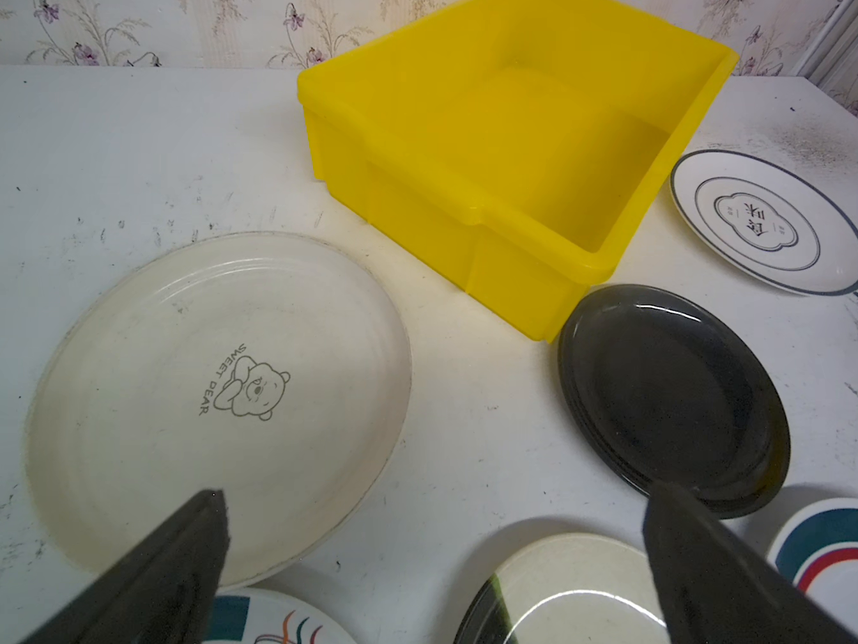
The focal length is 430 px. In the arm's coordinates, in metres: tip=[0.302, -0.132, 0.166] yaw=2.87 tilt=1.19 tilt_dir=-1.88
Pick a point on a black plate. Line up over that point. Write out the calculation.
Black plate: at (673, 398)
Where the gripper would land: (401, 603)
Error right in the picture: about 0.182 m
Error up in the picture: about 0.106 m
Picture right, in the arm's axes = (cos(yaw), sin(yaw)) = (cos(2.87), sin(2.87)) = (-0.963, 0.268)
Picture up, in the arm's axes = (-sin(yaw), cos(yaw)) = (-0.268, -0.963)
Move = error right * picture right + error up * picture up = 0.182 * (-0.963, 0.268) + 0.106 * (-0.268, -0.963) = (-0.204, -0.053) m
Goal = tip + move = (0.302, -0.132) + (-0.204, -0.053) = (0.098, -0.185) m
Length of the move = sqrt((-0.204)^2 + (-0.053)^2) = 0.211 m
Lined up already (within 0.02 m)? 0.211 >= 0.02, so no
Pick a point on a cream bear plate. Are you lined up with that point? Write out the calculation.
Cream bear plate: at (218, 393)
Where the gripper would land: (401, 603)
Error right in the picture: about -0.115 m
Error up in the picture: about 0.095 m
Picture right, in the arm's axes = (cos(yaw), sin(yaw)) = (cos(2.87), sin(2.87)) = (-0.963, 0.268)
Picture up, in the arm's axes = (-sin(yaw), cos(yaw)) = (-0.268, -0.963)
Move = error right * picture right + error up * picture up = -0.115 * (-0.963, 0.268) + 0.095 * (-0.268, -0.963) = (0.085, -0.122) m
Goal = tip + move = (0.302, -0.132) + (0.085, -0.122) = (0.387, -0.254) m
Length of the move = sqrt(0.085^2 + (-0.122)^2) = 0.149 m
Lined up (within 0.02 m)? 0.149 >= 0.02, so no
